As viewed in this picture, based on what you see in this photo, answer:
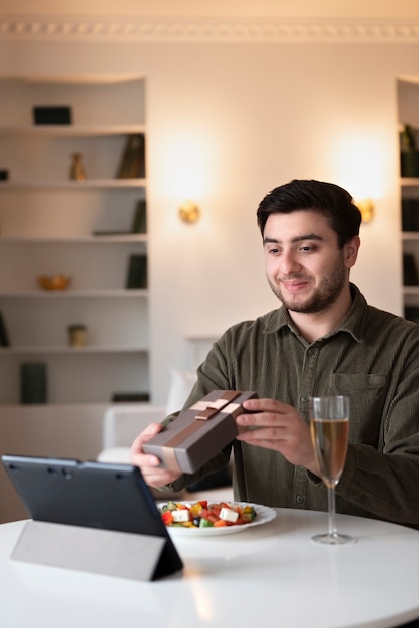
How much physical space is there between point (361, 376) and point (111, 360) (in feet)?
14.1

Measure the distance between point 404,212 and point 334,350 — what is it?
14.1ft

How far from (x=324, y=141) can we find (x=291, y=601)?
16.3ft

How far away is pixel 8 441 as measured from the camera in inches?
230

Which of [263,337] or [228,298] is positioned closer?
[263,337]

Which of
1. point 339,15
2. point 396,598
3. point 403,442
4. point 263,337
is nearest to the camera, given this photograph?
point 396,598

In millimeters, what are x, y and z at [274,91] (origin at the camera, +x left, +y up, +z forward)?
(-400, 1374, 5828)

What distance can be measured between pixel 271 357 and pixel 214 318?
3.85 m

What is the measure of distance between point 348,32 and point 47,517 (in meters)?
5.00

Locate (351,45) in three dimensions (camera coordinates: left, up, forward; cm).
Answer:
(-88, 166, 583)

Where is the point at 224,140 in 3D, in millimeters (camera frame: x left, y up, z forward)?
(-90, 1070, 5828)

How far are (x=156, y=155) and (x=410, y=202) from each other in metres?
1.66

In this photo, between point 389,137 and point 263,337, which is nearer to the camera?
point 263,337

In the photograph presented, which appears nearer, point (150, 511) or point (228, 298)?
point (150, 511)

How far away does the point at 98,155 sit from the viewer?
6.10 metres

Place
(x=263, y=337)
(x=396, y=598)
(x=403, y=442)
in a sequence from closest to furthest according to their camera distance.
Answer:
1. (x=396, y=598)
2. (x=403, y=442)
3. (x=263, y=337)

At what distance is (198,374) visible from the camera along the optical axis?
6.88 ft

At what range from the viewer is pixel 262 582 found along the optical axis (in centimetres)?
124

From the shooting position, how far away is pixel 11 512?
17.9ft

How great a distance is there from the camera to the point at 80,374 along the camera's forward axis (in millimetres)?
6086

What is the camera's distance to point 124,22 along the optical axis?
18.7ft

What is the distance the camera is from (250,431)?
143 cm

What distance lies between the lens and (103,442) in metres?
5.89
